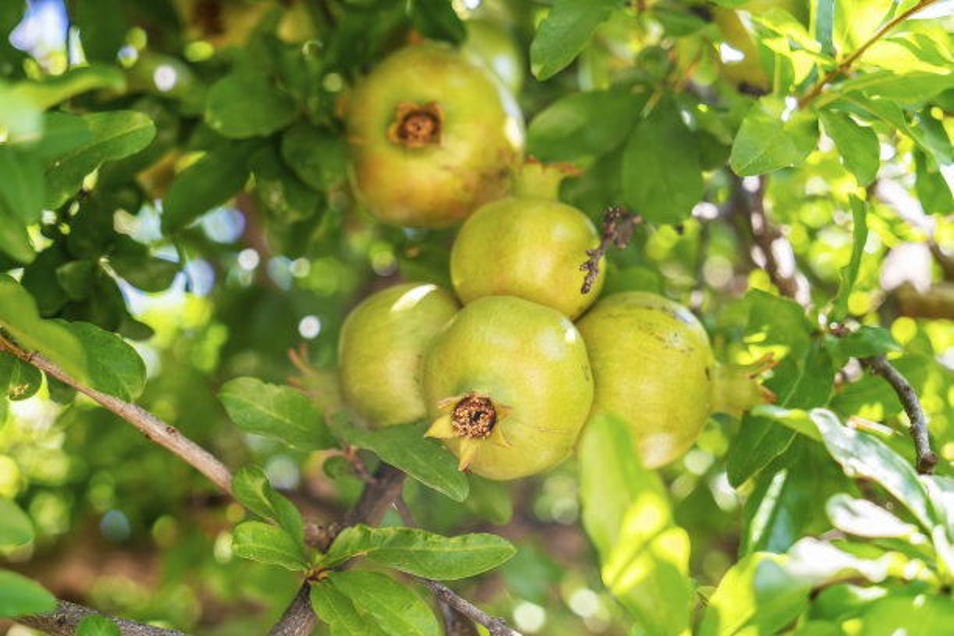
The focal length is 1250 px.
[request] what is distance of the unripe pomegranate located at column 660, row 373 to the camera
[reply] approximately 0.469 m
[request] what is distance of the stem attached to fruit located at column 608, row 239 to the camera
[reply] approximately 0.475 m
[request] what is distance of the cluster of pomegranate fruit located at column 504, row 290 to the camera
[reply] approximately 0.482 m
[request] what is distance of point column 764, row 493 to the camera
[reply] approximately 0.453 m
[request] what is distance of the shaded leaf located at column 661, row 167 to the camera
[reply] approximately 0.508 m
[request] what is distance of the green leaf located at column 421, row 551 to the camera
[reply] approximately 0.423 m
